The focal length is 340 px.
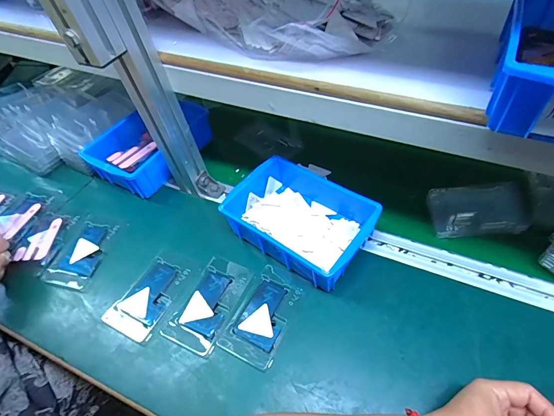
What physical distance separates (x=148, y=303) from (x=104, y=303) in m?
0.067

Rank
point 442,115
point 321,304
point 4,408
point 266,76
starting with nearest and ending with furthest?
point 442,115, point 266,76, point 321,304, point 4,408

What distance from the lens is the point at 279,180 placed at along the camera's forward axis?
1.891ft

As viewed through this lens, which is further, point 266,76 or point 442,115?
point 266,76

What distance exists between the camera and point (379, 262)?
0.476 metres

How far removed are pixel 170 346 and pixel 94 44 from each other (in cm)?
35.8

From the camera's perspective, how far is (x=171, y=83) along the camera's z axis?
48.2cm

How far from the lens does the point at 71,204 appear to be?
628mm

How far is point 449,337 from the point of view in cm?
39.7

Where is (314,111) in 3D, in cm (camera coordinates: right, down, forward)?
(4.5, -11.4, 40.5)

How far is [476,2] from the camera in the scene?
475 millimetres

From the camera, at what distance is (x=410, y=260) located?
473mm

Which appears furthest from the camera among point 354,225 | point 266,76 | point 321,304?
point 354,225

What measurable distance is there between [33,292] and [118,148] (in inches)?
10.59

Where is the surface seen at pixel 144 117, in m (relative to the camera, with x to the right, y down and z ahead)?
(-0.183, -0.126, 0.499)

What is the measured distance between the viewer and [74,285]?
1.705 ft

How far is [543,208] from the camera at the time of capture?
0.471 m

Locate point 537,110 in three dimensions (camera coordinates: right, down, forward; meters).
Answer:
(0.204, -0.076, 0.255)

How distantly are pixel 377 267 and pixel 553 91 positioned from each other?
0.293 metres

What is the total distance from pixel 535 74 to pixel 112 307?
53.2 centimetres

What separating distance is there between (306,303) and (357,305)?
0.069 m

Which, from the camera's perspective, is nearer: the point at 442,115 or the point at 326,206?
the point at 442,115
